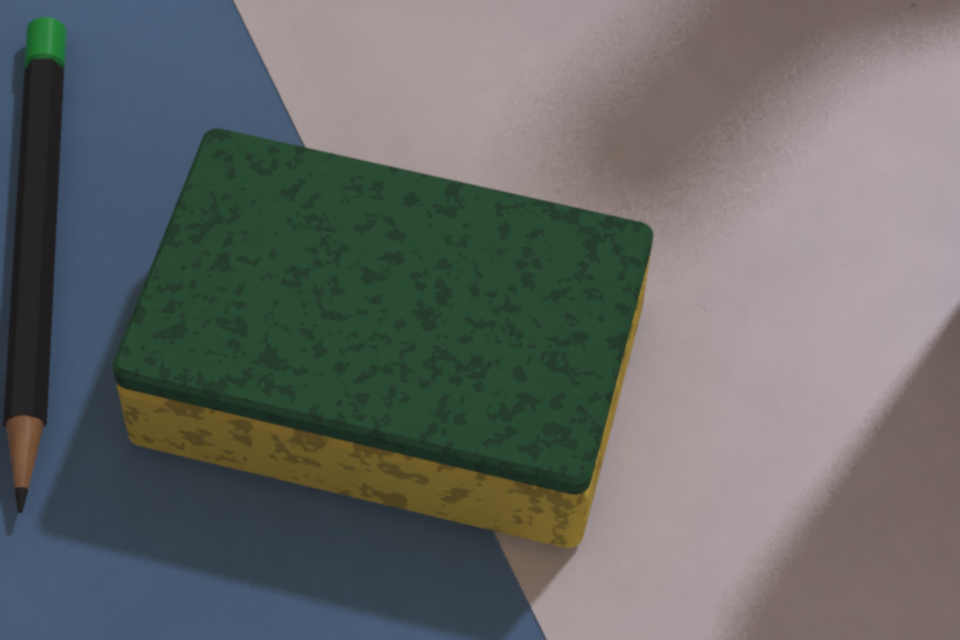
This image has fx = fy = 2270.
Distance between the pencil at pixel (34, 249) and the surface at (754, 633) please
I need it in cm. ~15.8 cm.
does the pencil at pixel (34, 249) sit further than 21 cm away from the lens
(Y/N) Y.
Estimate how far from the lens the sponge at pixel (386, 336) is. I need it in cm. ~41.0 cm.
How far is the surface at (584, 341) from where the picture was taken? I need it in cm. ~41.1 cm.
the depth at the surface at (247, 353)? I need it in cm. ~40.8 cm.
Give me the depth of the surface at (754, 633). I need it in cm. ~41.2 cm.
